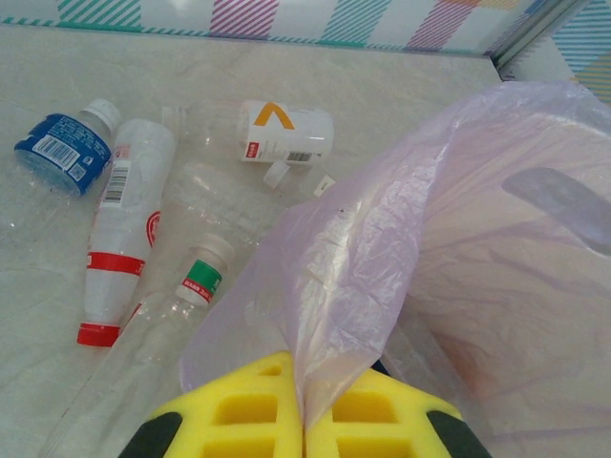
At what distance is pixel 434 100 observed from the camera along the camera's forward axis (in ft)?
2.02

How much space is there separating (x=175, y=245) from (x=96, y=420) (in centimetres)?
16.4

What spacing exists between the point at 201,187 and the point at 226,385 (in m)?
0.36

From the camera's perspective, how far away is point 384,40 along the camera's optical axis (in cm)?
62.7

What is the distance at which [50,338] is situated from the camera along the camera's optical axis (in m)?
0.31

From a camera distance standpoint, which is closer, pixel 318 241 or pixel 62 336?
pixel 318 241

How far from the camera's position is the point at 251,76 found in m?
0.49

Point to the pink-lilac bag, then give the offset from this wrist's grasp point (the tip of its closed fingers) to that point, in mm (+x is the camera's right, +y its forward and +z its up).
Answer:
[383,239], offset (19, -3, 33)

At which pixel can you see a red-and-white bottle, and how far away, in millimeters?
(119,244), 314 millimeters

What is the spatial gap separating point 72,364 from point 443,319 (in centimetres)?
31.5

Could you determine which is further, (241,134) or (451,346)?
(241,134)

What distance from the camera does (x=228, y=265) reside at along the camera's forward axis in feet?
1.27

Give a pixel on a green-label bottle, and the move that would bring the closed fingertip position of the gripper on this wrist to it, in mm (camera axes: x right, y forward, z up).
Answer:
(196, 281), offset (-91, 232, -9)

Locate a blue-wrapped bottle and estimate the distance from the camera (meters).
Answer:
(62,152), 0.313 meters

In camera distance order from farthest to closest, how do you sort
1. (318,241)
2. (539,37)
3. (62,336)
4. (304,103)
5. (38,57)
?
(539,37) → (304,103) → (38,57) → (62,336) → (318,241)

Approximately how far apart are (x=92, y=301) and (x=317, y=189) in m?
0.27

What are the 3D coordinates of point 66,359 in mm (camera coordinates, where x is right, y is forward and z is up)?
(-196, 311, -108)

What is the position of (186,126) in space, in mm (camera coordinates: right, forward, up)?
(-131, 432, 120)

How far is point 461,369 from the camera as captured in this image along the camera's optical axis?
32.6cm

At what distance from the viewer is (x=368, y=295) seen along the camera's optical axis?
0.08 metres

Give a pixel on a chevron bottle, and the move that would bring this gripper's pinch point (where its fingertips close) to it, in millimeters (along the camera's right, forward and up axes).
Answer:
(285,135), offset (-16, 308, 137)

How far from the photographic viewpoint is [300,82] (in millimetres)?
522
